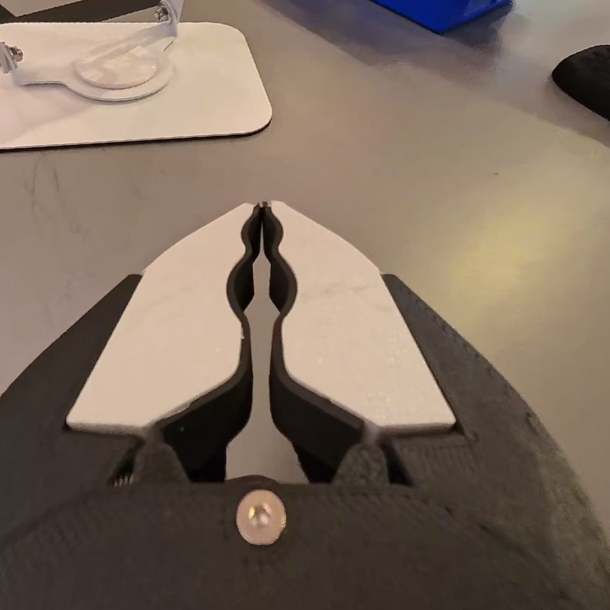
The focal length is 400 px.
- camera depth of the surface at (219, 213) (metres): 0.235
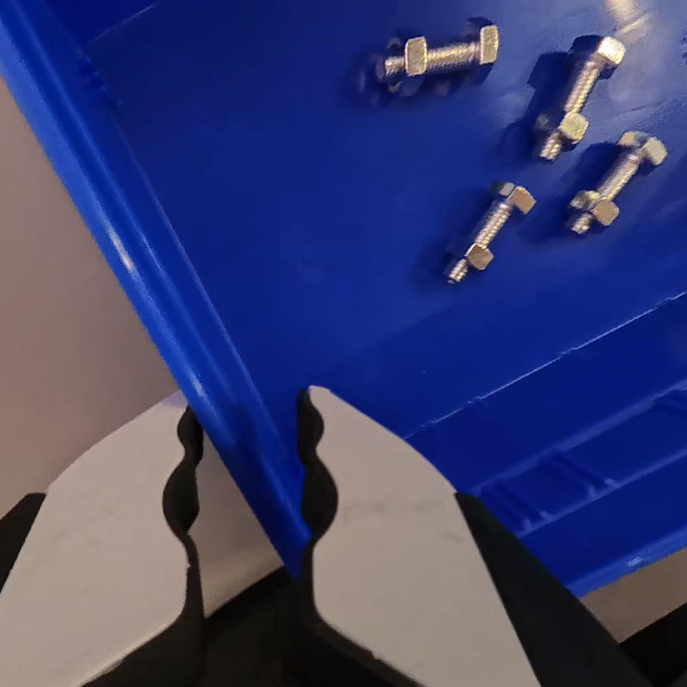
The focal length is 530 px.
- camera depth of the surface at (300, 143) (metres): 0.204
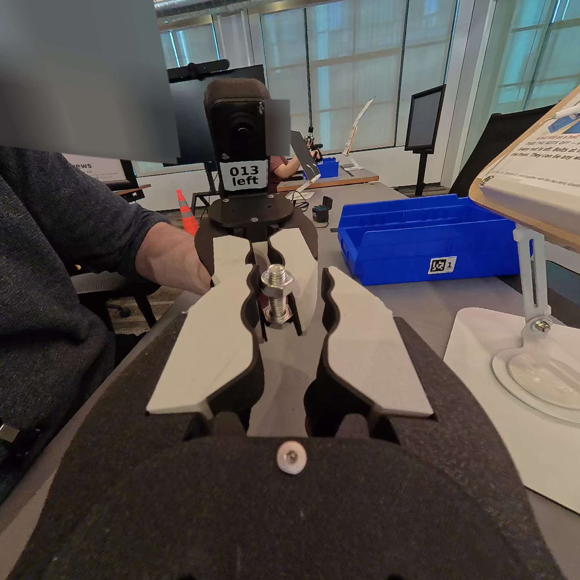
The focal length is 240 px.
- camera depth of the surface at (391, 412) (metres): 0.062
